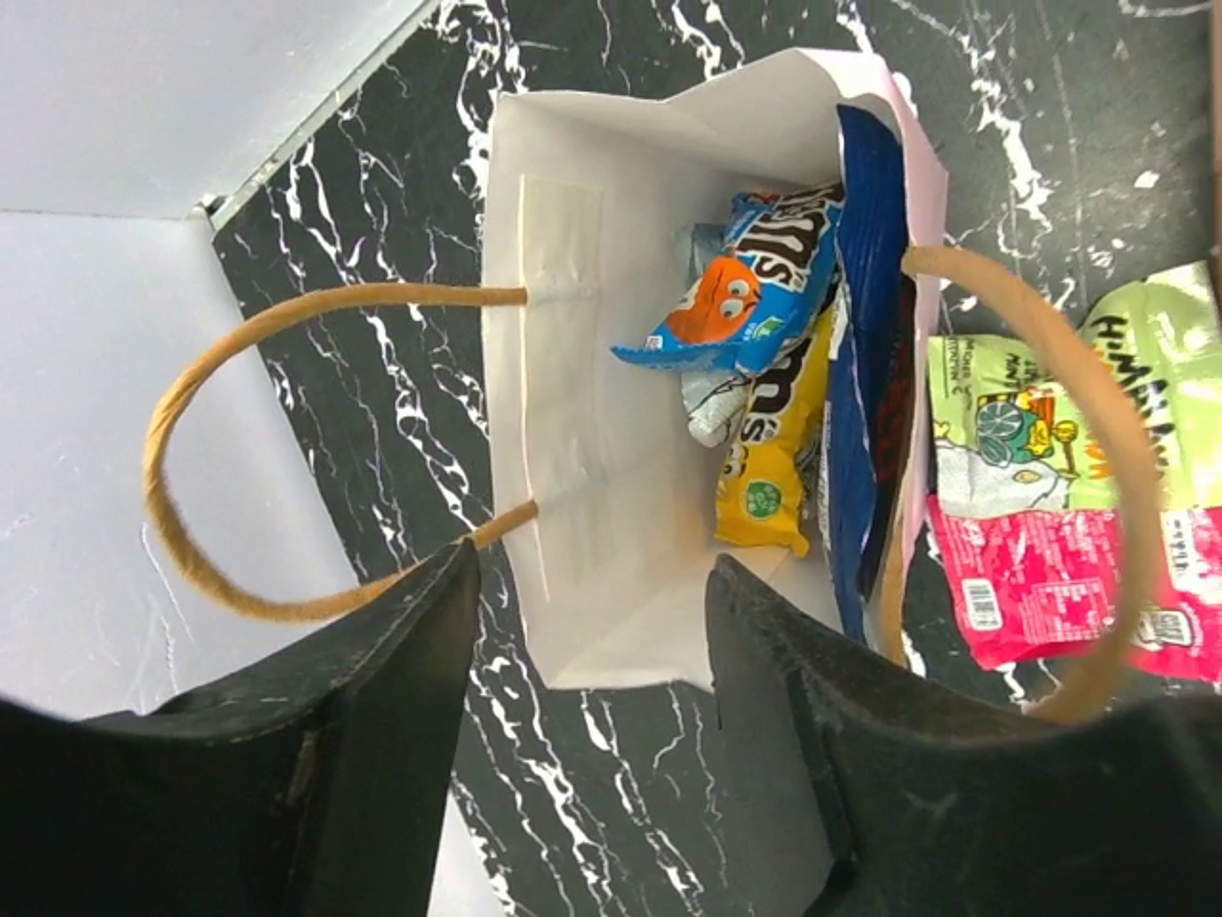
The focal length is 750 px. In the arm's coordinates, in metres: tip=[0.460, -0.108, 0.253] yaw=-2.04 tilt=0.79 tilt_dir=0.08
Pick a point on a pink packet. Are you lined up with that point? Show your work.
Pink packet: pixel (1033, 574)
Spot straight below the gripper: (768, 449)
Offset right in the image ≈ 0.089 m
Offset up in the image ≈ -0.061 m
Image right, in the arm's axes = (cos(yaw), sin(yaw)) = (cos(-2.04), sin(-2.04)) = (-0.452, -0.892)
Image up, in the arm's axes = (-sin(yaw), cos(yaw)) = (0.892, -0.452)
Move = offset right · image right + offset up · image up = 0.089 · (-0.452, -0.892) + (-0.061) · (0.892, -0.452) = (-0.095, -0.052) m
Goal = tip + move = (0.460, -0.108) + (-0.095, -0.052) = (0.365, -0.160) m
Length of the move = √((-0.095)² + (-0.052)²) = 0.108 m
Lined up (within 0.02 m)? 0.108 ≥ 0.02, so no
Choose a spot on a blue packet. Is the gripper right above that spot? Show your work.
Blue packet: pixel (753, 304)
Spot straight below the gripper: (768, 449)
Offset right in the image ≈ 0.000 m
Offset up in the image ≈ 0.049 m
Image right, in the arm's axes = (cos(yaw), sin(yaw)) = (cos(-2.04), sin(-2.04)) = (-0.452, -0.892)
Image up, in the arm's axes = (-sin(yaw), cos(yaw)) = (0.892, -0.452)
Move = offset right · image right + offset up · image up = 0.000 · (-0.452, -0.892) + 0.049 · (0.892, -0.452) = (0.044, -0.022) m
Goal = tip + move = (0.460, -0.108) + (0.044, -0.022) = (0.504, -0.130) m
Length of the move = √(0.044² + (-0.022)²) = 0.049 m
Lined up (within 0.02 m)? 0.049 ≥ 0.02, so no
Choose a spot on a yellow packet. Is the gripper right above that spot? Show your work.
Yellow packet: pixel (760, 495)
Spot straight below the gripper: (768, 449)
Offset right in the image ≈ -0.001 m
Offset up in the image ≈ -0.015 m
Image right, in the arm's axes = (cos(yaw), sin(yaw)) = (cos(-2.04), sin(-2.04)) = (-0.452, -0.892)
Image up, in the arm's axes = (-sin(yaw), cos(yaw)) = (0.892, -0.452)
Move = offset right · image right + offset up · image up = -0.001 · (-0.452, -0.892) + (-0.015) · (0.892, -0.452) = (-0.013, 0.008) m
Goal = tip + move = (0.460, -0.108) + (-0.013, 0.008) = (0.447, -0.100) m
Length of the move = √((-0.013)² + 0.008²) = 0.015 m
Lined up (within 0.02 m)? 0.015 < 0.02, so yes
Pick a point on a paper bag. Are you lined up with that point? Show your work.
Paper bag: pixel (596, 176)
Spot straight below the gripper: (768, 449)
Offset right in the image ≈ -0.036 m
Offset up in the image ≈ 0.085 m
Image right, in the arm's axes = (cos(yaw), sin(yaw)) = (cos(-2.04), sin(-2.04)) = (-0.452, -0.892)
Image up, in the arm's axes = (-sin(yaw), cos(yaw)) = (0.892, -0.452)
Move = offset right · image right + offset up · image up = -0.036 · (-0.452, -0.892) + 0.085 · (0.892, -0.452) = (0.092, -0.006) m
Goal = tip + move = (0.460, -0.108) + (0.092, -0.006) = (0.552, -0.114) m
Length of the move = √(0.092² + (-0.006)²) = 0.092 m
Lined up (within 0.02 m)? 0.092 ≥ 0.02, so no
